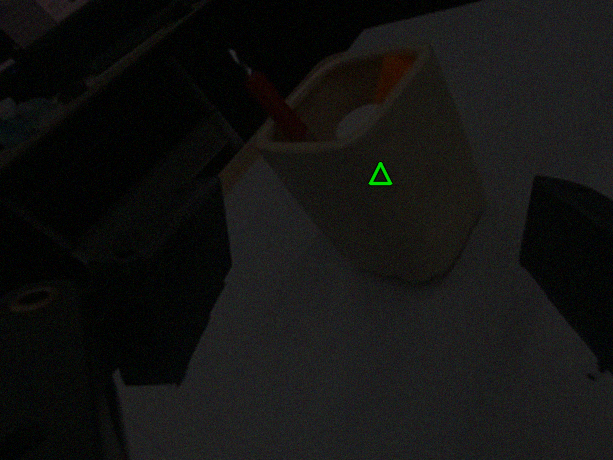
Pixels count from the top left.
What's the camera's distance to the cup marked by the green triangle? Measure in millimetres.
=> 184 millimetres
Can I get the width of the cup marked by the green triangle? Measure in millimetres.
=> 96 millimetres
